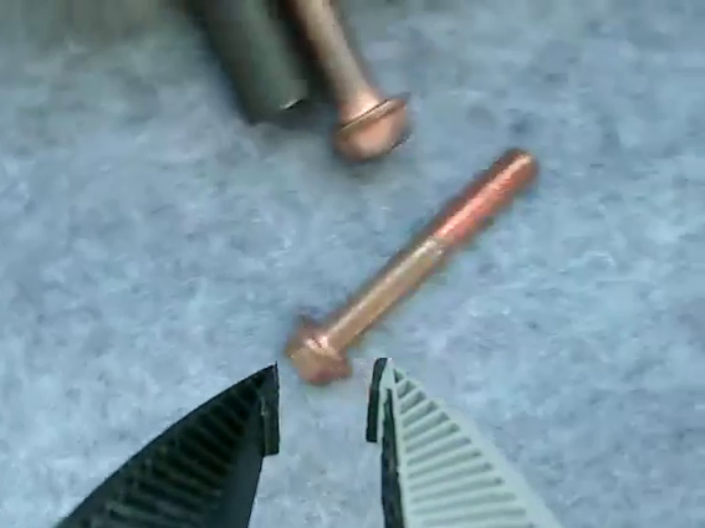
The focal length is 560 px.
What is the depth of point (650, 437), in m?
0.16
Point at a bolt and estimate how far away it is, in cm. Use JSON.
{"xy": [408, 266], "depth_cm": 13.7}
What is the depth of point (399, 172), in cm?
13.4
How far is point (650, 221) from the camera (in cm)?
13.7
